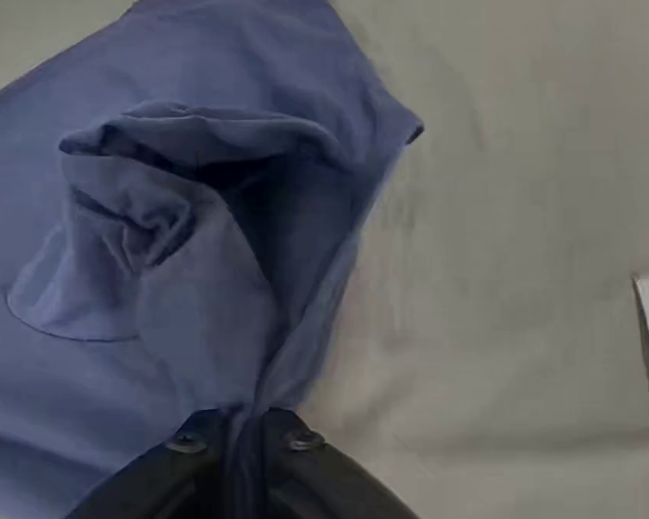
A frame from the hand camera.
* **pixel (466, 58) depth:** 254 millimeters.
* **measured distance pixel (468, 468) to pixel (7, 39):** 597 millimeters.
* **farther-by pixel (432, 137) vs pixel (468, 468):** 52 millimeters.
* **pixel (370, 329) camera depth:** 217 millimeters.
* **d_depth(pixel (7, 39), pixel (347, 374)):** 167 millimeters.
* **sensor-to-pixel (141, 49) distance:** 273 millimeters.
